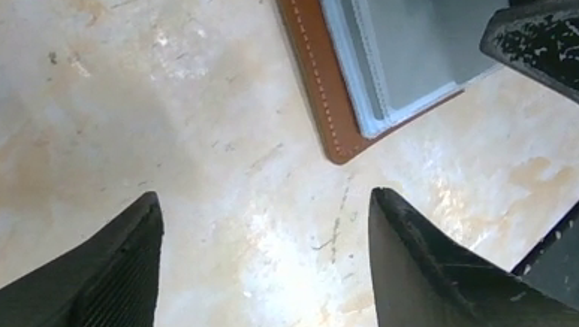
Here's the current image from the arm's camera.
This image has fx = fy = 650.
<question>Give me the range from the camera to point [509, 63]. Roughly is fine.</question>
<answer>Around 17 centimeters.</answer>
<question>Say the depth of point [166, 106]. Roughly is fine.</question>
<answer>Around 17 centimeters.</answer>
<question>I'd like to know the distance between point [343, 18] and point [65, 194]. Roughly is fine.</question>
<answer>Around 9 centimeters.</answer>
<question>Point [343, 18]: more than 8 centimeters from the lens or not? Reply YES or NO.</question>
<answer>YES.</answer>
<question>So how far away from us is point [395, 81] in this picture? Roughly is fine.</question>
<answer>Around 21 centimeters.</answer>
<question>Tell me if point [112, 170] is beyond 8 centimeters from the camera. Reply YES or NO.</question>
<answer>YES.</answer>
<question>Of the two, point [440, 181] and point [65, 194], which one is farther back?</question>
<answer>Point [440, 181].</answer>
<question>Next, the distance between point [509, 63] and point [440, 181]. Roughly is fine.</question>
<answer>Around 9 centimeters.</answer>
